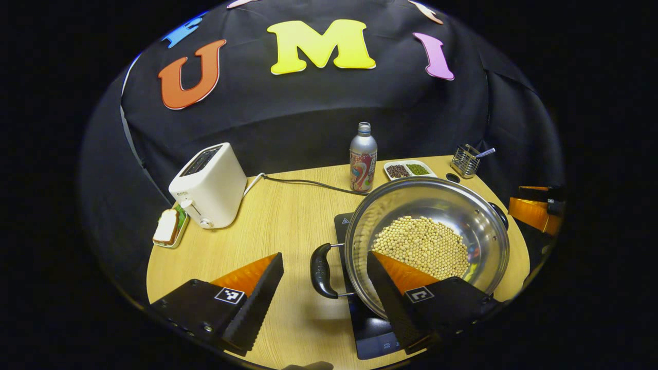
Determine the physical width of the metal bottle. Use cm.
The real width of the metal bottle is roughly 6 cm.
Can you tell me whether the metal bottle or the pot is closer to the camera?
Comparing the metal bottle and the pot, the smaller distance from the camera belongs to the pot.
How far is the white toaster from where the picture was taken, in cm?
In this image, the depth of the white toaster is roughly 27 cm.
what is distance between the pot seen at <414, 197> and the metal bottle seen at <364, 144>
Use cm.
The actual distance between the pot seen at <414, 197> and the metal bottle seen at <364, 144> is close to 16 cm.
